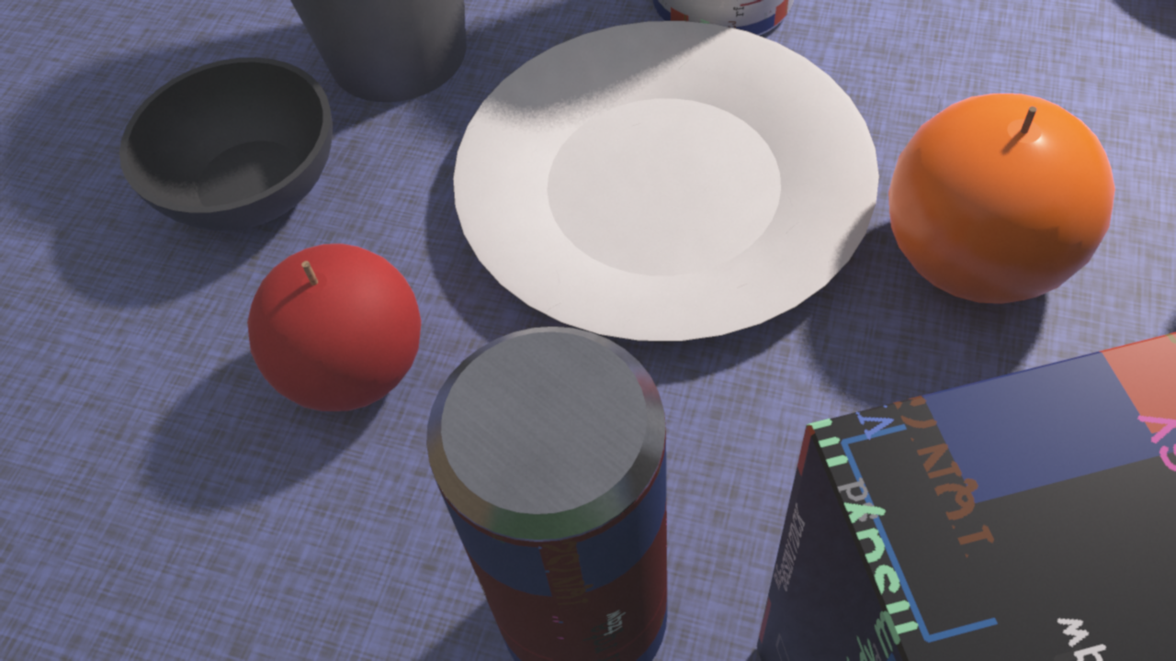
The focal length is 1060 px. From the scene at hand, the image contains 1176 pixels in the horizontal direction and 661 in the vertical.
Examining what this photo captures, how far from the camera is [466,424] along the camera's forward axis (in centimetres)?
23.2

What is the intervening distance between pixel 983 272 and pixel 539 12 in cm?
25.1

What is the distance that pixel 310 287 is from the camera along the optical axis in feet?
1.163

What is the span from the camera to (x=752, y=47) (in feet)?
1.517

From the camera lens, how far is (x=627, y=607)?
27.2 cm

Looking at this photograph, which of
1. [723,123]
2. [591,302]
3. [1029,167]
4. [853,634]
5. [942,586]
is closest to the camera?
[942,586]

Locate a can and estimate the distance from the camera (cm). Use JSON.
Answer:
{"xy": [559, 492], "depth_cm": 22.2}

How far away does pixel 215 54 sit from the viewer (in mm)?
504

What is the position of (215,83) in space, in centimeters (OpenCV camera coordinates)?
(-15.9, -10.6, 45.5)

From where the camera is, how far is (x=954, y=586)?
0.191 meters

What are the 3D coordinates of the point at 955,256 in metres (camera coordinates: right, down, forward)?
(0.125, -0.025, 0.362)

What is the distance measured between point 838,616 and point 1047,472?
5.2 centimetres

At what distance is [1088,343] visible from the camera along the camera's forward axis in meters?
0.387

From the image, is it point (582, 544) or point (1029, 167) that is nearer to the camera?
point (582, 544)

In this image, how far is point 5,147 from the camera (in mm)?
479

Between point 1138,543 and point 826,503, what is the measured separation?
0.056 metres

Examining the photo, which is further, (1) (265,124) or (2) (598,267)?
(1) (265,124)

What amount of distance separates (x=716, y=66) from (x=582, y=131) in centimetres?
6.5
